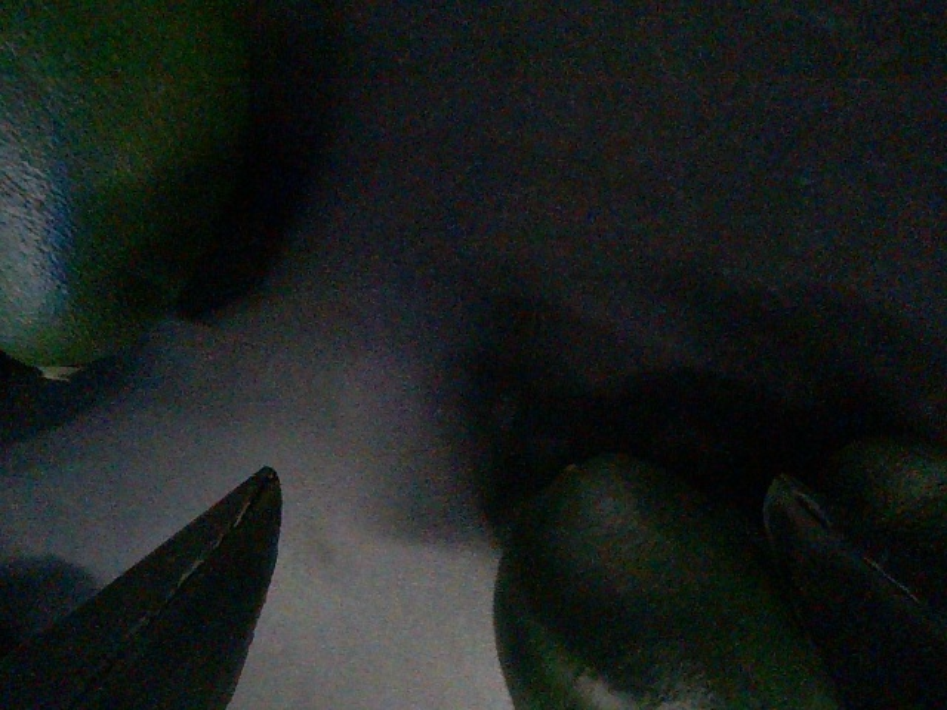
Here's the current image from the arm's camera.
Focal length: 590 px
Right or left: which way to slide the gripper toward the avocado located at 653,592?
Right!
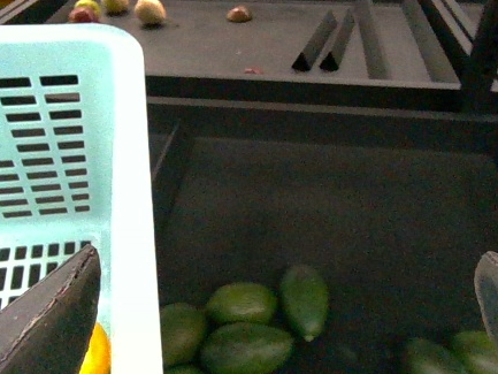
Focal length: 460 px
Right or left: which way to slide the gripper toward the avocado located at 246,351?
Left!
